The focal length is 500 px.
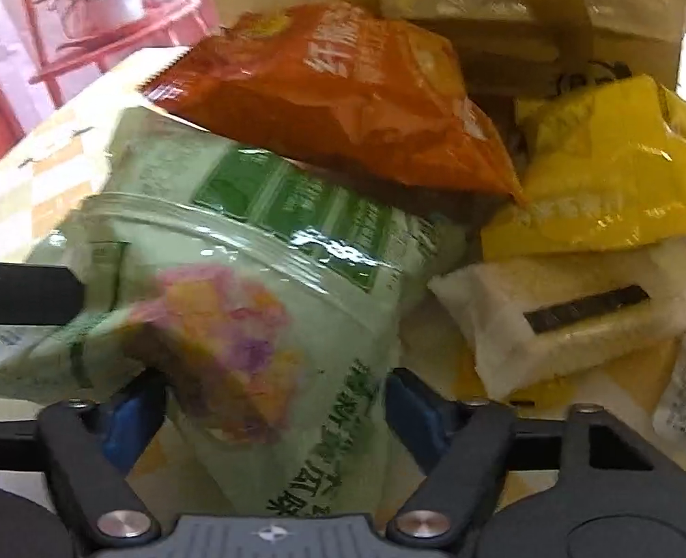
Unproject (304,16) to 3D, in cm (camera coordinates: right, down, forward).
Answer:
(-1.4, -11.0, 19.5)

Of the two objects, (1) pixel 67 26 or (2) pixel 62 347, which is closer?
(2) pixel 62 347

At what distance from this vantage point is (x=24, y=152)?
0.444 meters

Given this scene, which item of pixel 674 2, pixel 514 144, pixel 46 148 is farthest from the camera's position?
pixel 46 148

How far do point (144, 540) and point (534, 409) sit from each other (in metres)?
0.154

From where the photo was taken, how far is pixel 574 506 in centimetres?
5.9

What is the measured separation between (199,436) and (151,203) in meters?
0.064

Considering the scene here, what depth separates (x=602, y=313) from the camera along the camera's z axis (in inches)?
6.75

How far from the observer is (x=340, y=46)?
0.583 feet

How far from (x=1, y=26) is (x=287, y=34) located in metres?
0.944

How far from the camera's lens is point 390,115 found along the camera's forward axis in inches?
6.74

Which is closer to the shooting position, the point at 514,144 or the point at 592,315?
the point at 592,315

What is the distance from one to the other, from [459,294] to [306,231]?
0.237 feet

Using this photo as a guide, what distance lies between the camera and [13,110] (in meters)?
0.843

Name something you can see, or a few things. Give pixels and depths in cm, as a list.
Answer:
- white pack [570, 311]: 17.0 cm
- yellow bag [618, 168]: 17.1 cm
- orange bag [345, 93]: 16.8 cm

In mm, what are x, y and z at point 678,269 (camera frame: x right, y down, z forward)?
(154, -2, 195)

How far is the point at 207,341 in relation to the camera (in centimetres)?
11.5

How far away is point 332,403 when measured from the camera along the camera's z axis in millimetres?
125
